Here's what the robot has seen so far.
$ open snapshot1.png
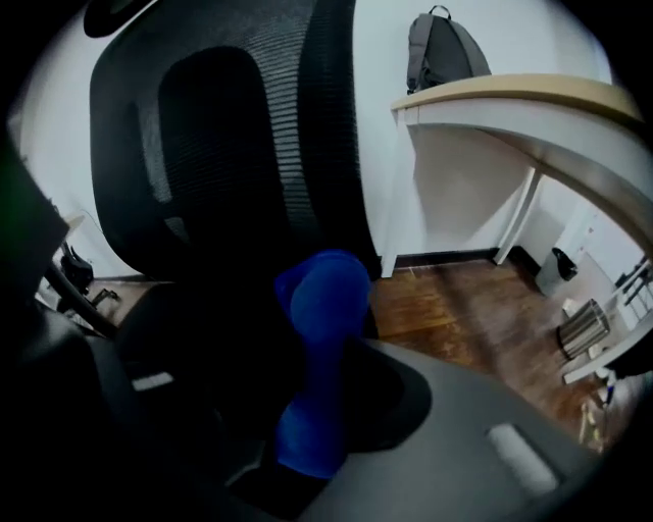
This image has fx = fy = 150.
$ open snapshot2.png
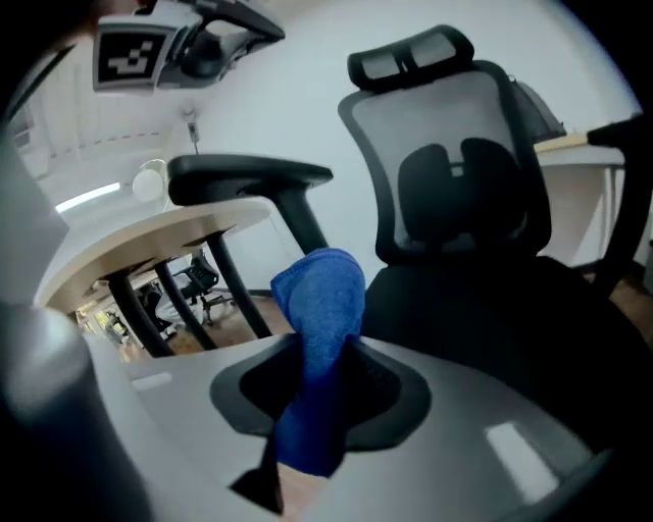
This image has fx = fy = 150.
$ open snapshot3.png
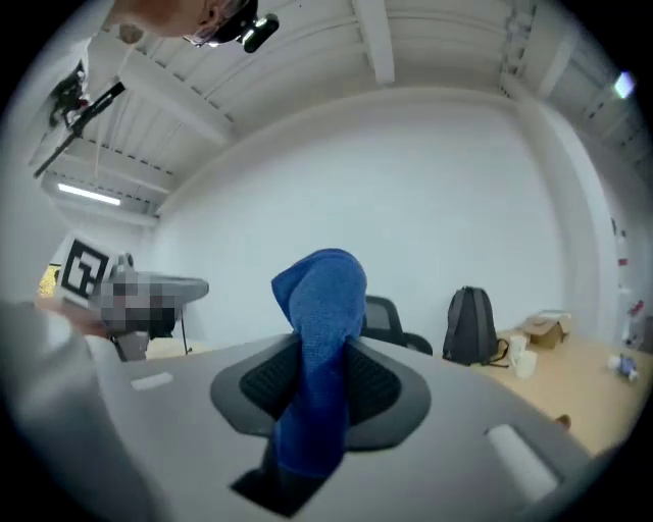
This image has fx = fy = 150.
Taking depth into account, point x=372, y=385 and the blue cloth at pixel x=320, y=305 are 6 cm apart.
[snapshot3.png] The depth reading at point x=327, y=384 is 8 cm.
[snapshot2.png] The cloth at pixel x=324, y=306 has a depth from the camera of 10 cm.
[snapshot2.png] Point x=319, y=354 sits 9 cm from the camera.
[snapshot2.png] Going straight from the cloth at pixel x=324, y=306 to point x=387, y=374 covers 5 cm.
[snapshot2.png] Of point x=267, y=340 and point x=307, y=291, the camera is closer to point x=267, y=340.
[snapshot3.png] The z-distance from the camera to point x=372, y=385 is 6 cm.
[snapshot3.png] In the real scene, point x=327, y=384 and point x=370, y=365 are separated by 4 cm, point to point.
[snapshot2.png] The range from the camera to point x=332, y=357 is 9 cm.
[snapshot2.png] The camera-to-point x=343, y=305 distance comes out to 10 cm.
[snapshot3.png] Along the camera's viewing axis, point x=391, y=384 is 5 cm out.
